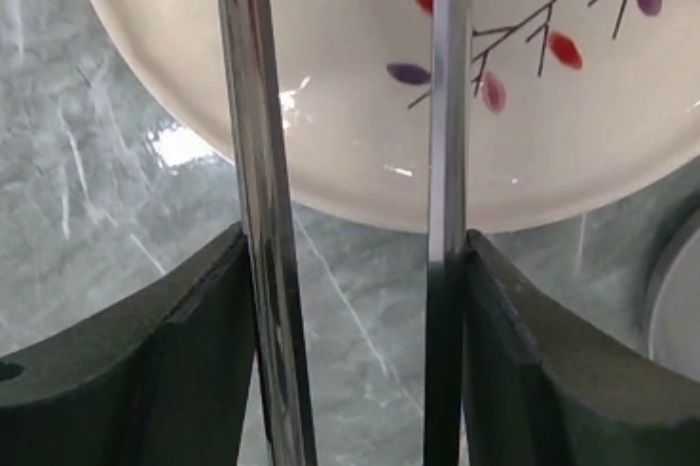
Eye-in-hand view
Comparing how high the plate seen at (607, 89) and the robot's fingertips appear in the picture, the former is higher.
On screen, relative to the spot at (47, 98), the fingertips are lower.
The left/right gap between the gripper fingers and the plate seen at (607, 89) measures 67 mm right.
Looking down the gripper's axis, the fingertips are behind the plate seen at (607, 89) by 67 mm.
